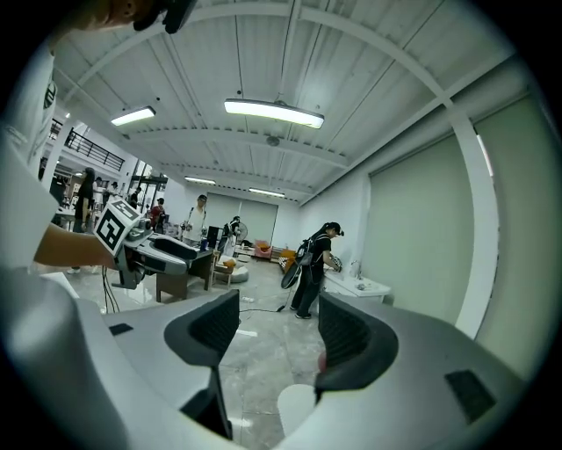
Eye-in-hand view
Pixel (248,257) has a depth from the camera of 513 cm.
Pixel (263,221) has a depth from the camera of 490 cm.
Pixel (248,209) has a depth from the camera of 487 cm.
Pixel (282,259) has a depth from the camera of 471 cm.
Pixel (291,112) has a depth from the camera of 121 cm.
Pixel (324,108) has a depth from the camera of 135 cm.
